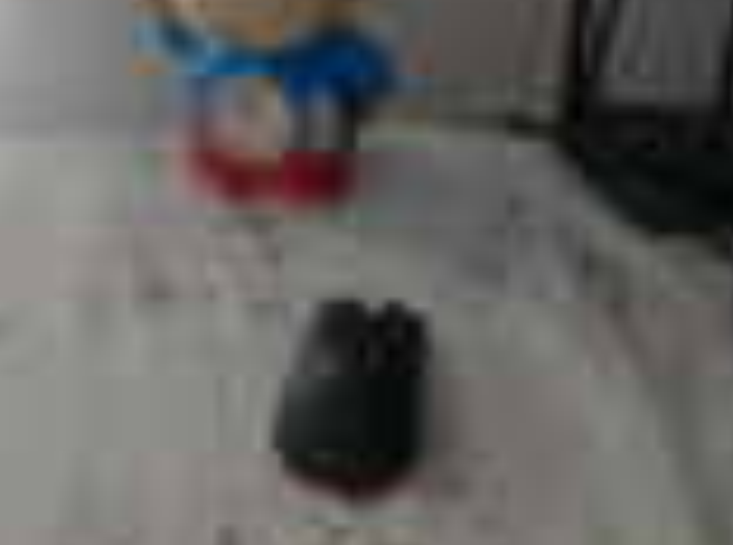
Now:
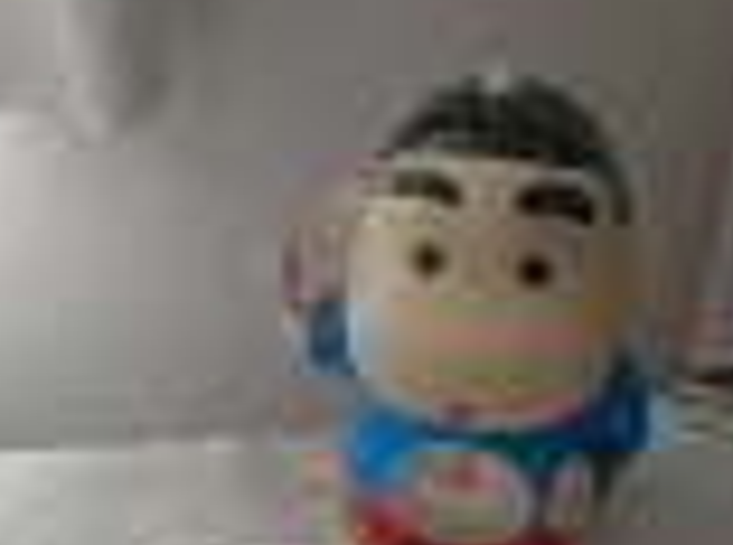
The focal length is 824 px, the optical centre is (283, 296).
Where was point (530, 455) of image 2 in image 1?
[289, 83]
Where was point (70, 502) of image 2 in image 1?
[2, 162]
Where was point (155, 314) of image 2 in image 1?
[88, 101]
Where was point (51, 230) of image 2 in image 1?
[14, 29]
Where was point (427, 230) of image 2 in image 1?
out of view
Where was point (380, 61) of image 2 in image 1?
out of view
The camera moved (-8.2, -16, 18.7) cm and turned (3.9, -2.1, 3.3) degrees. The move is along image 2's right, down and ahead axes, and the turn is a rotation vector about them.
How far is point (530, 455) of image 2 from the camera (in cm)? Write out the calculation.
Match in image 1: (289, 83)
Lens distortion: too large to triangulate
Depth by eye ≈ 31.4 cm
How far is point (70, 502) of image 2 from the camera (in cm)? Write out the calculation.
Match in image 1: (2, 162)
Lens distortion: too large to triangulate
Depth by eye ≈ 42.3 cm
